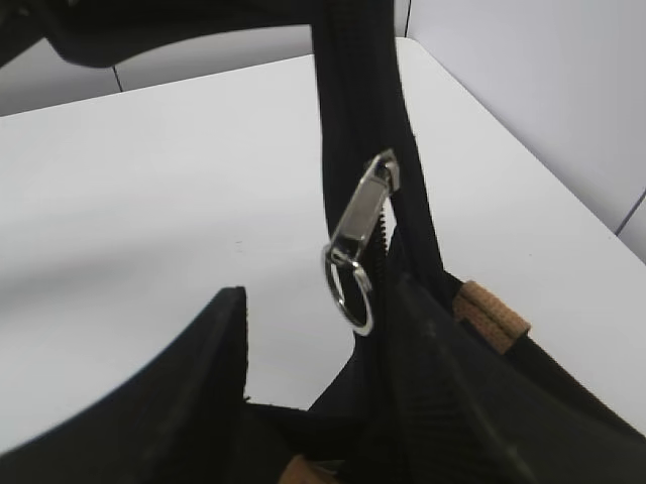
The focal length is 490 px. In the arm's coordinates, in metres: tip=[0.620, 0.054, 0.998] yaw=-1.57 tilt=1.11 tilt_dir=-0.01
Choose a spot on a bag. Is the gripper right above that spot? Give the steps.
Bag: pixel (445, 395)
Going straight down, the gripper lands at: (315, 404)
Gap right in the picture ≈ 0.018 m
Gap up in the picture ≈ -0.029 m
Picture right, in the arm's axes = (cos(yaw), sin(yaw)) = (cos(-1.57), sin(-1.57)) = (0.001, -1.000)
Picture up, in the arm's axes = (-sin(yaw), cos(yaw)) = (1.000, 0.001)
Move = gap right · picture right + gap up · picture up = 0.018 · (0.001, -1.000) + (-0.029) · (1.000, 0.001) = (-0.029, -0.018) m
Goal = tip + move = (0.620, 0.054) + (-0.029, -0.018) = (0.591, 0.036) m
Length of the move = √((-0.029)² + (-0.018)²) = 0.034 m
Lined up (within 0.02 m)? 0.034 ≥ 0.02, so no
